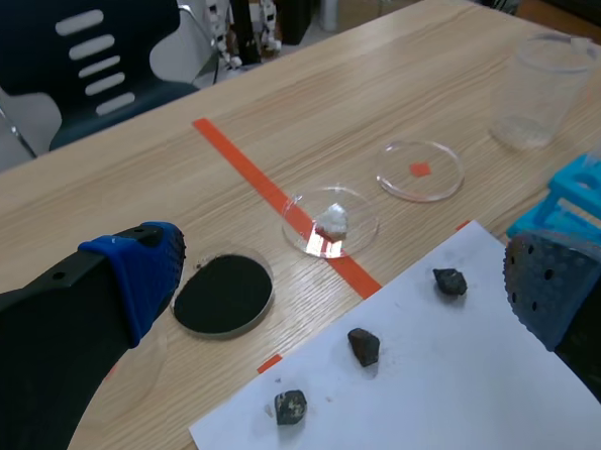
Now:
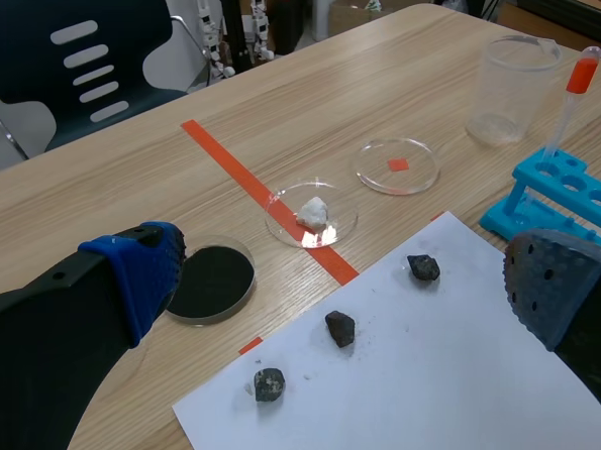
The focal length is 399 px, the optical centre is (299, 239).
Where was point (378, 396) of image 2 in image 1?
[404, 420]
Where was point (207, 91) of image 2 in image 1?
[219, 87]
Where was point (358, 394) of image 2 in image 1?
[383, 417]
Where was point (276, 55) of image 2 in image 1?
[283, 46]
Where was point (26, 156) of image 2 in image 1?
[33, 152]
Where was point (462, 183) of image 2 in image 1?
[487, 189]
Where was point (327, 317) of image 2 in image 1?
[350, 334]
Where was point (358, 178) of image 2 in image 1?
[378, 183]
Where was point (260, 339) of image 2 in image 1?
[279, 356]
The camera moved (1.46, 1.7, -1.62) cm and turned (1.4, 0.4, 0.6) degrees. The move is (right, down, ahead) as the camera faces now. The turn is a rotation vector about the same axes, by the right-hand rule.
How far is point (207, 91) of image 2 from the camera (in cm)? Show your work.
Same point in image 1: (219, 87)
Lens distortion: small
With the camera's turn undone = (219, 87) rotated by (-1.4, -0.4, -0.6) degrees = (215, 99)
Parallax in x = 215 - 207 = 8 px, too small to triangulate
Estimated depth ≈ 56.5 cm
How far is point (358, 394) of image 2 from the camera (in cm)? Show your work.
Same point in image 1: (383, 417)
Lens distortion: small
With the camera's turn undone = (383, 417) rotated by (-1.4, -0.4, -0.6) degrees = (383, 428)
Parallax in y = 428 - 394 = 34 px
Pixels from centre = 428 - 239 = 189 px
Depth = (focal length × move down - pixels from centre × move ahead) / parallax = (399 × 1.7 - 189 × (-1.62)) / 34 = (678.3 - (-306.18)) / 34 = 984.48 / 34 = 29.0 cm
